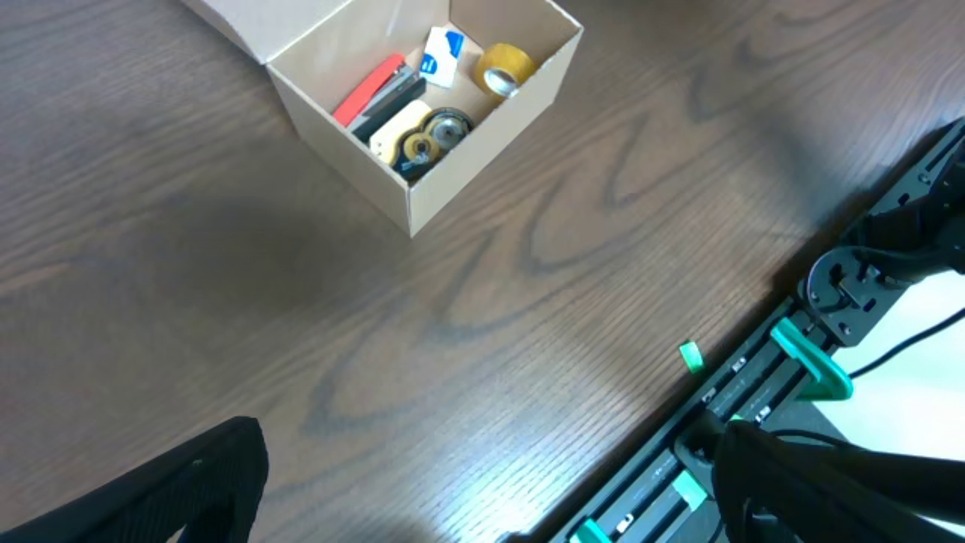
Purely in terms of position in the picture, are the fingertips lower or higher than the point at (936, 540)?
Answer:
higher
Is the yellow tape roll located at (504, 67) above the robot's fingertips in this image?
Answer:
yes
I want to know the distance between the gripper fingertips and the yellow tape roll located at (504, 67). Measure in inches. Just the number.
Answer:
14.9
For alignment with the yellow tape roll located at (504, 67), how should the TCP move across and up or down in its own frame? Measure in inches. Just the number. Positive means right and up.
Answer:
(0.6, 1.8)
